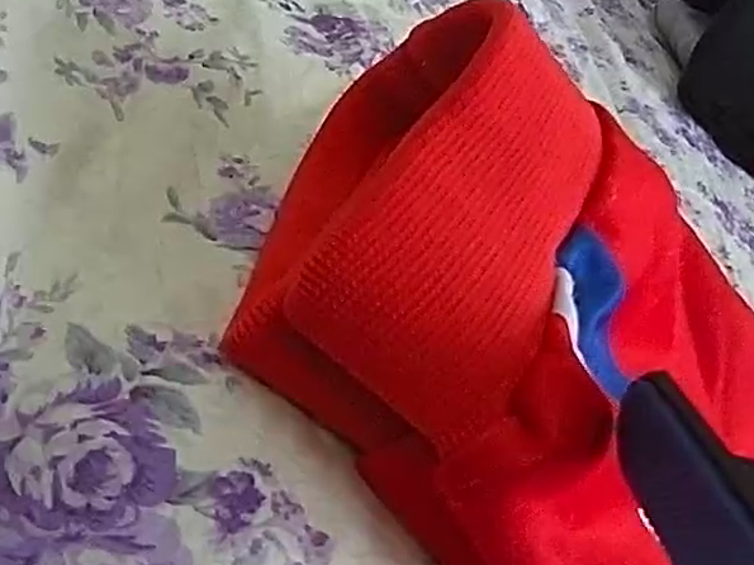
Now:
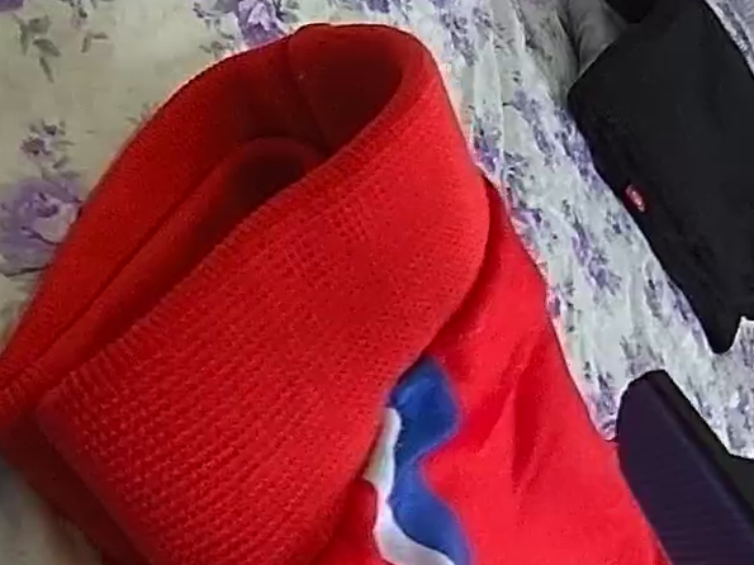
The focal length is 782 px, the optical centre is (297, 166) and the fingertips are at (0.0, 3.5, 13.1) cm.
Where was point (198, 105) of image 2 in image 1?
[349, 110]
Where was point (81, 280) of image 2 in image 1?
[293, 243]
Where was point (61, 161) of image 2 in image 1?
[253, 179]
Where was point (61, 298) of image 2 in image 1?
[280, 253]
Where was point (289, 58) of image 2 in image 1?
[410, 55]
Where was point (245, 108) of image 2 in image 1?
[387, 106]
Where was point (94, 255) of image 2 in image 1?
[298, 229]
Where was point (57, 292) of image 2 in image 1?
[276, 252]
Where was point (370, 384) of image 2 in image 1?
[537, 238]
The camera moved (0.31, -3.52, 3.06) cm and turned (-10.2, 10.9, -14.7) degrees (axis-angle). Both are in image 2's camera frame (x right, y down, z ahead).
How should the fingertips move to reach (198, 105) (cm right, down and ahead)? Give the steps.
Same point in image 1: (349, 110)
Lens distortion: small
With the camera's turn undone = (349, 110) rotated by (10.2, -10.9, 14.7) degrees = (232, -36)
Parallax in y = -36 - 105 = -141 px
Pixels from centre = -36 - 166 = -202 px
Depth = (focal length * move down - pixels from centre * move ahead) / parallax = (782 * (-3.52) - (-202) * 3.06) / (-141) = (-2752.64 - (-618.12)) / (-141) = -2134.52 / (-141) = 15.1 cm
Right of the camera = (x - centre x) * depth / focal length = (198 - 297) * 15.1 / 782 = -1.9 cm
Down from the camera = (y - centre y) * depth / focal length = (105 - 166) * 15.1 / 782 = -1.2 cm
From the fingertips = (right, down, depth) - fingertips = (-1.9, -1.2, 15.1) - (0.0, 3.5, 13.1) = (-1.9, -4.7, 2.0) cm
Between the fingers? no
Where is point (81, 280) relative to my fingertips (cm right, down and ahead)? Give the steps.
Same point in image 1: (293, 243)
Lens distortion: small
With the camera's turn undone = (293, 243) rotated by (10.2, -10.9, 14.7) degrees = (142, 82)
Parallax in y = 82 - 280 = -198 px
Pixels from centre = 82 - 166 = -84 px
Depth = (focal length * move down - pixels from centre * move ahead) / parallax = (782 * (-3.52) - (-84) * 3.06) / (-198) = (-2752.64 - (-257.04)) / (-198) = -2495.6 / (-198) = 12.6 cm
Right of the camera = (x - centre x) * depth / focal length = (81 - 297) * 12.6 / 782 = -3.5 cm
Down from the camera = (y - centre y) * depth / focal length = (280 - 166) * 12.6 / 782 = 1.8 cm
From the fingertips = (right, down, depth) - fingertips = (-3.5, 1.8, 12.6) - (0.0, 3.5, 13.1) = (-3.5, -1.7, -0.5) cm
Between the fingers? maybe
